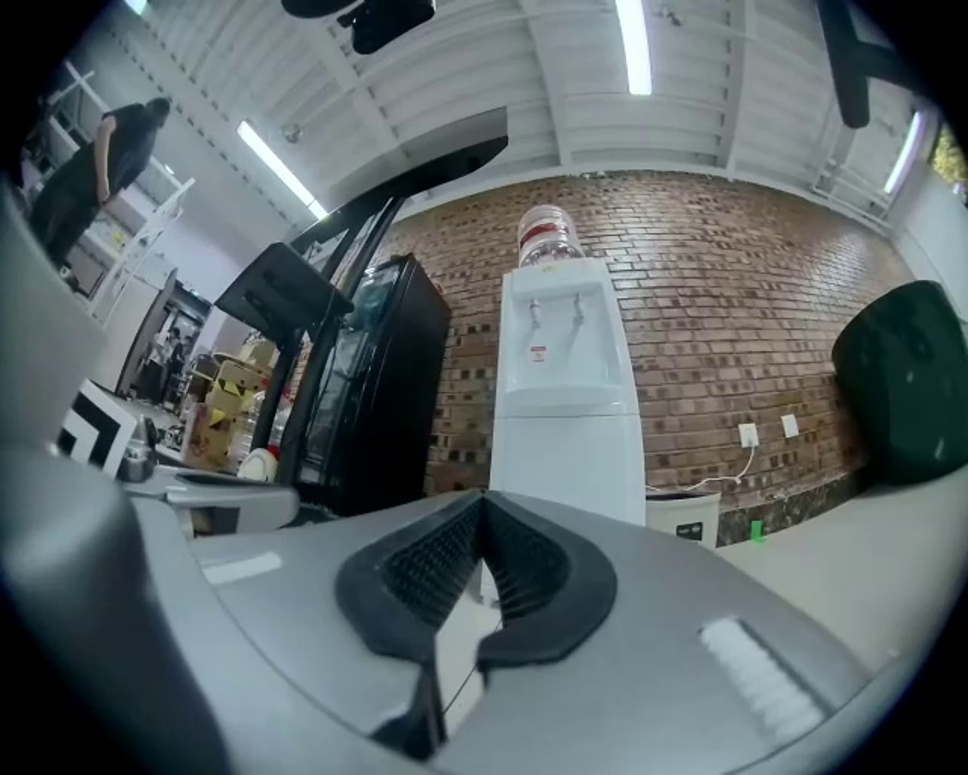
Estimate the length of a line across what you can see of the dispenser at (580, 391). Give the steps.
True size ≈ 28.6 cm
Opposite edges: (498, 391), (636, 391)
Size in pixels = 636 - 498 = 138 px
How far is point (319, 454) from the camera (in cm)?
53.5
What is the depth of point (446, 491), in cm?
84.4
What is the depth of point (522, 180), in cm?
158.0
